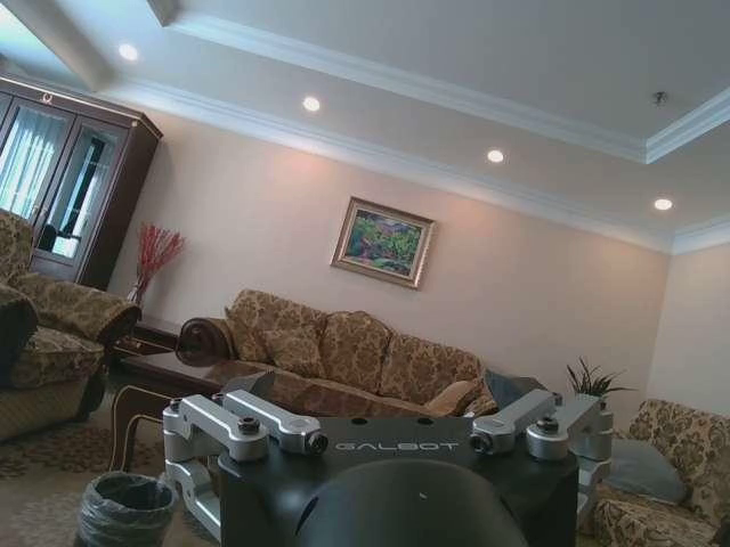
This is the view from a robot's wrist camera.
Query: Which one is more distant from the lens: the spot at pixel column 230, row 124 or the spot at pixel column 711, row 158?
Result: the spot at pixel column 230, row 124
Query: closer one? the spot at pixel column 683, row 258 / the spot at pixel column 308, row 54
Result: the spot at pixel column 308, row 54
Query: need distance the spot at pixel column 683, row 258 to the spot at pixel column 132, row 494
(Unit: m) Roughly is fine.
Result: approximately 4.4 m
Query: Is the camera closer to the spot at pixel column 19, row 434 than to the spot at pixel column 132, row 494? Reply YES or NO.
Result: NO
Query: What is the distance between the spot at pixel column 711, row 158 and the spot at pixel column 716, row 259, measured point to point (m)? Roughly is fine.
Result: approximately 1.1 m
